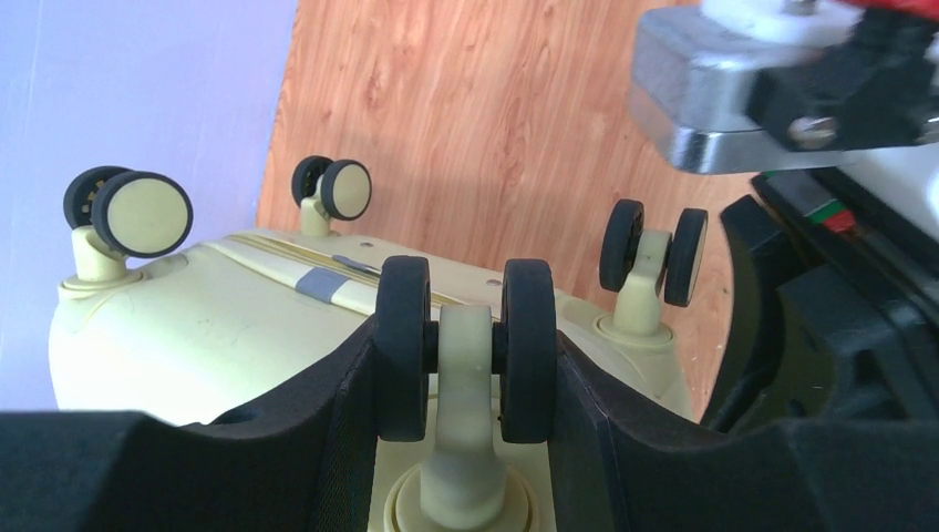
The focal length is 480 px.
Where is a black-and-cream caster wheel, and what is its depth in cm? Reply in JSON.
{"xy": [529, 315], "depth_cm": 11.9}
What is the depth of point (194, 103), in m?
0.518
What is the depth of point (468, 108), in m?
0.475
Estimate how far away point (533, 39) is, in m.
0.441
